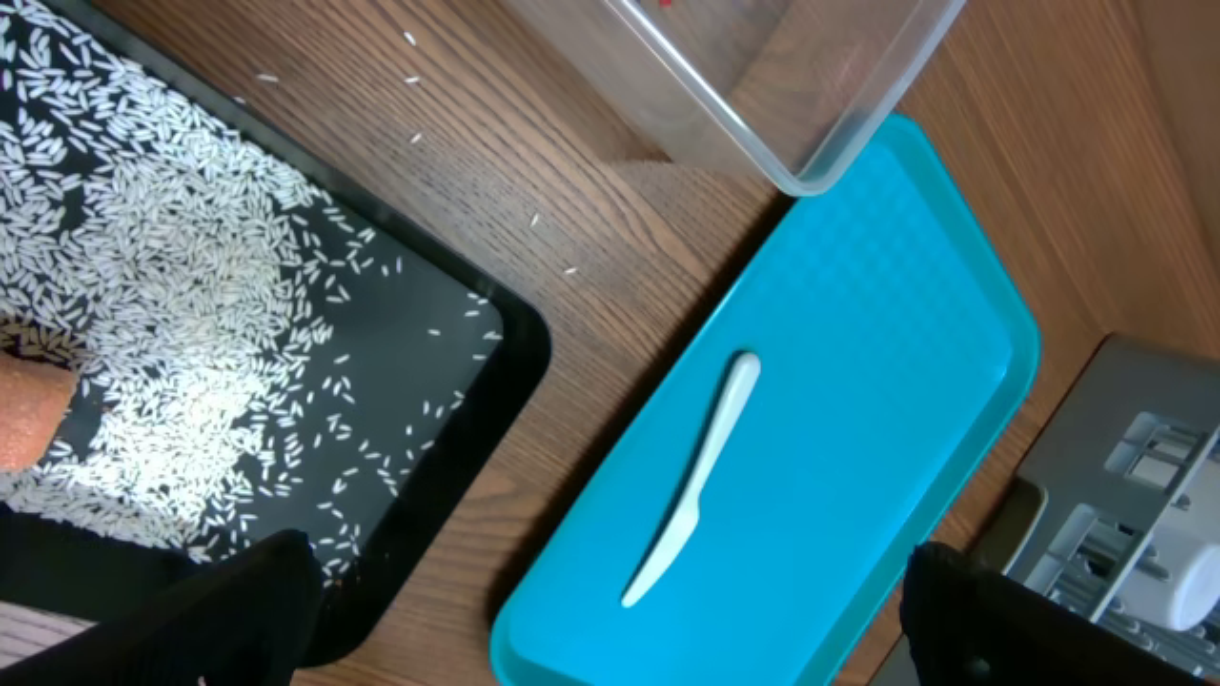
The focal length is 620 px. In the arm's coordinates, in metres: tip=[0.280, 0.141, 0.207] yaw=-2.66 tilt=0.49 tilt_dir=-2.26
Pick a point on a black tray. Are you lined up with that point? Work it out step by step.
Black tray: at (82, 574)
Going straight down, the gripper lands at: (400, 303)
Gap right in the picture: about -0.127 m
Gap up in the picture: about -0.093 m
Picture right, in the arm's axes = (cos(yaw), sin(yaw)) = (cos(-2.66), sin(-2.66)) = (-0.886, -0.463)
Picture up, in the arm's axes = (-sin(yaw), cos(yaw)) = (0.463, -0.886)
Move = gap right * picture right + gap up * picture up = -0.127 * (-0.886, -0.463) + (-0.093) * (0.463, -0.886) = (0.069, 0.141) m
Goal = tip + move = (0.280, 0.141) + (0.069, 0.141) = (0.349, 0.282) m
Length of the move = sqrt(0.069^2 + 0.141^2) = 0.157 m
Lined up (within 0.02 m)? 0.157 >= 0.02, so no
